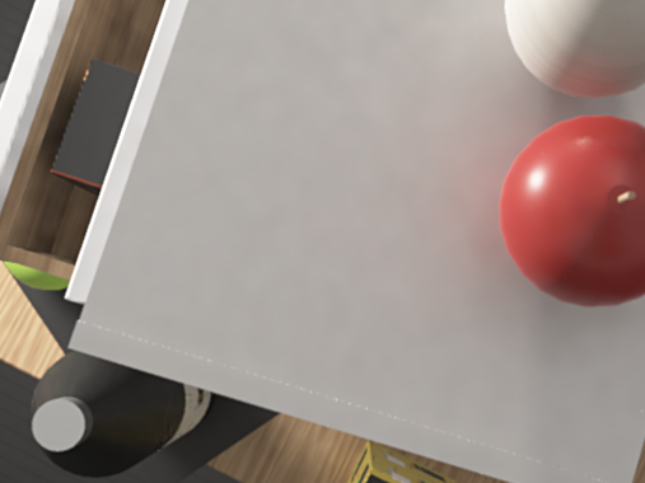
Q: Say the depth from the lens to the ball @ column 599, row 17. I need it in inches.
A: 11.2
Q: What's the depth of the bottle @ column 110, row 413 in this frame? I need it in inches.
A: 22.3
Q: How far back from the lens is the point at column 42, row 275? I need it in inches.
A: 31.1
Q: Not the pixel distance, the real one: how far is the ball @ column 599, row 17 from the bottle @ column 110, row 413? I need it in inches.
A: 15.8
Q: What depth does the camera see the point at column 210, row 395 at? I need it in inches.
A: 31.6
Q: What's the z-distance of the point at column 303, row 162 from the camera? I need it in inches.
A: 13.7
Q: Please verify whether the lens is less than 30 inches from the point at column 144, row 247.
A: yes
